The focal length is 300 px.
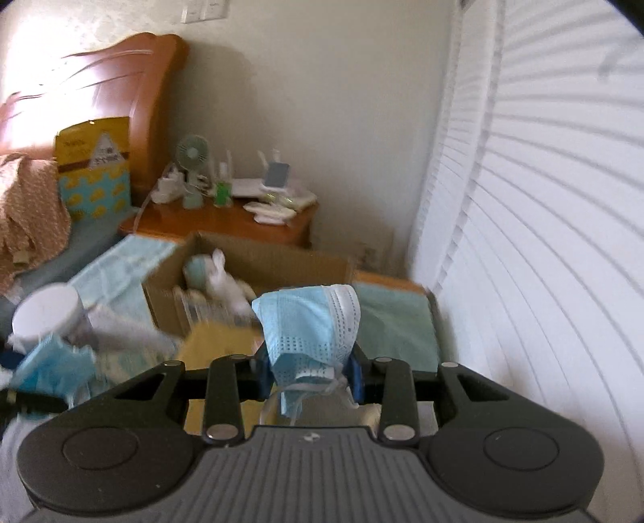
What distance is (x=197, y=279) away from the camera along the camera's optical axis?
36.1 cm

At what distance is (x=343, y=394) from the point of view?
282 millimetres

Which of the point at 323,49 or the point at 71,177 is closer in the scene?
the point at 71,177

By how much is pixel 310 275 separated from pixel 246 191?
57.0 centimetres

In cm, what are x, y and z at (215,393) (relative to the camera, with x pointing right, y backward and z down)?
(-2.5, -7.1, 3.0)

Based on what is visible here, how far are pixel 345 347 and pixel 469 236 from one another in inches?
12.91

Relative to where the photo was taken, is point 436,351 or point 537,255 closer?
point 537,255

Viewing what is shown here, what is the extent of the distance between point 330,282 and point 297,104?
705 mm

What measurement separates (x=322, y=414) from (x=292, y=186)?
757 millimetres

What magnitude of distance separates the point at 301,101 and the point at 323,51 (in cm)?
18.4

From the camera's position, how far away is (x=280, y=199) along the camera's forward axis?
822mm

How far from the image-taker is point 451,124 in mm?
642

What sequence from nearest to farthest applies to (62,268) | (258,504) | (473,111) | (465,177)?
(258,504) → (465,177) → (473,111) → (62,268)

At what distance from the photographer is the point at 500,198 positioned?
0.919 ft

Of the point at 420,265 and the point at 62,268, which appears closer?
the point at 62,268

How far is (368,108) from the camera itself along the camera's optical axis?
2.625 feet

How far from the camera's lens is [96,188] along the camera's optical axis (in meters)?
0.712

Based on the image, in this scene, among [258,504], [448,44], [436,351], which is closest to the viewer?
[258,504]

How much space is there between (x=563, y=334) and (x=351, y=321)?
0.155 m

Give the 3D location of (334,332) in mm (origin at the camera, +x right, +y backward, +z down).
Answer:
(9, -120, 23)

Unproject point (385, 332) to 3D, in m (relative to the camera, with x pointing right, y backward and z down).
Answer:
(0.093, -0.363, 0.070)

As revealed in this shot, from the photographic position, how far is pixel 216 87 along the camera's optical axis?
83.2 cm

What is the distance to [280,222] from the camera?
757 mm
